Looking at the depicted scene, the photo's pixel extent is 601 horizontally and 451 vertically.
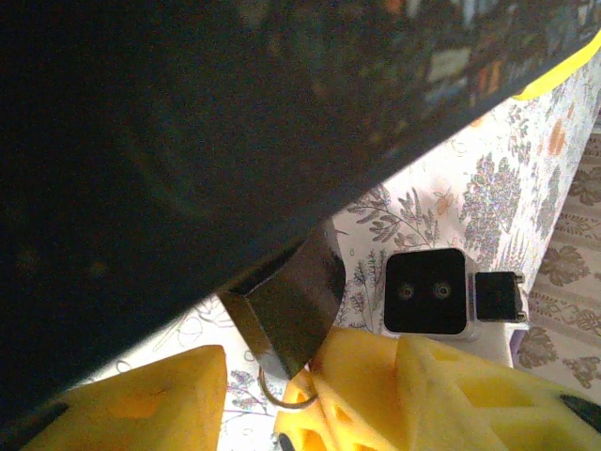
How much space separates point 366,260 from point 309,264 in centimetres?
11.1

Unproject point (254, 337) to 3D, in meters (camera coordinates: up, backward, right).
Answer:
(-0.022, -0.072, -0.010)

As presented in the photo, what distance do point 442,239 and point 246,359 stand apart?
6.41 inches

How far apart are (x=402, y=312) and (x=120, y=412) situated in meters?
0.142

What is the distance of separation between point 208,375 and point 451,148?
0.193m

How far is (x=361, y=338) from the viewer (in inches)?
3.83

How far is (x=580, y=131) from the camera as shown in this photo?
1.648 ft

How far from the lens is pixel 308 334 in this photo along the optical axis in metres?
0.080

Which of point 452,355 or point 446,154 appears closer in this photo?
point 452,355

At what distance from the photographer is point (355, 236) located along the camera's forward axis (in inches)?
6.61

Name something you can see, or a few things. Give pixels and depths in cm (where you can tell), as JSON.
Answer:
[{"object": "key ring", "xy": [282, 390]}, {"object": "padlock", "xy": [291, 309], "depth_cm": 7.2}]

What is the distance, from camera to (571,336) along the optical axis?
55.4 centimetres

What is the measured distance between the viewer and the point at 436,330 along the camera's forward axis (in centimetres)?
16.7

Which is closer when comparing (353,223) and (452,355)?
(452,355)

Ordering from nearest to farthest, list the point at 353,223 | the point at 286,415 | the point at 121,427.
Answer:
the point at 121,427, the point at 286,415, the point at 353,223

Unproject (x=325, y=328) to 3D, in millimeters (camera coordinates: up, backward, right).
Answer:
(-24, -87, 5)

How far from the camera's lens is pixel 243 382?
0.457 ft

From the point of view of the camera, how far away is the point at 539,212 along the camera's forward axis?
451mm
